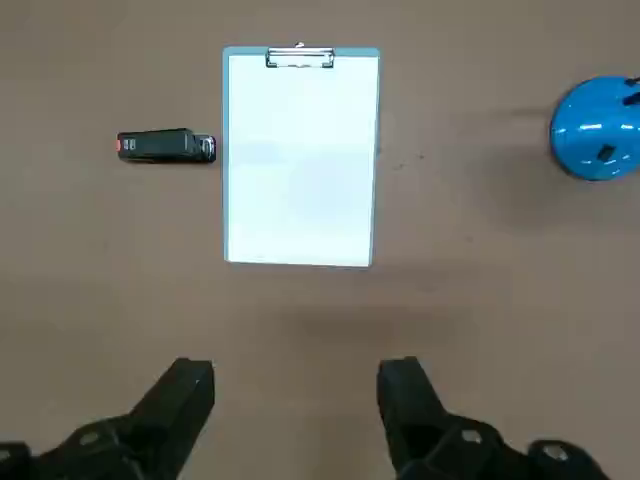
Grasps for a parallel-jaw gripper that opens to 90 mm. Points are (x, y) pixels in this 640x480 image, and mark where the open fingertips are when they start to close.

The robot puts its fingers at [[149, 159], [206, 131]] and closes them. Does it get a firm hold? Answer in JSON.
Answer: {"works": false, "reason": "slips"}

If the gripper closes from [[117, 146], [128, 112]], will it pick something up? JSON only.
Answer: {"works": false, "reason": "slips"}

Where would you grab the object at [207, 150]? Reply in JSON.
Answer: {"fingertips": [[161, 125], [163, 165]]}

